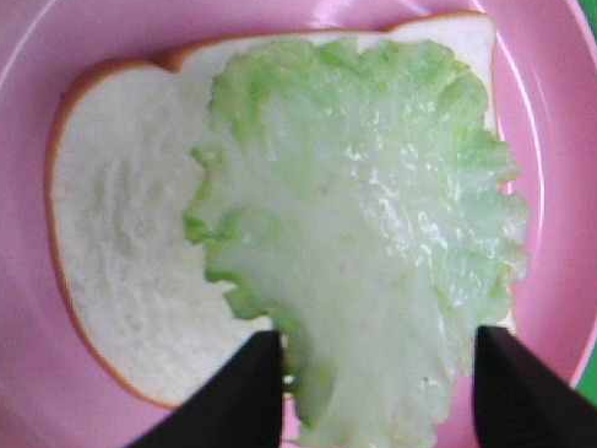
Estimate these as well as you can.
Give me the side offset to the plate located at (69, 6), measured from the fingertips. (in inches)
Roughly 3 in to the left.
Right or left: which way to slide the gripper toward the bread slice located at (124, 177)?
The bread slice located at (124, 177)? left.
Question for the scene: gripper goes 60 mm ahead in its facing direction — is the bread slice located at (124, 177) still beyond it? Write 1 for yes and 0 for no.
0
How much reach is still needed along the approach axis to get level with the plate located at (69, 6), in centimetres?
Looks like 6 cm.
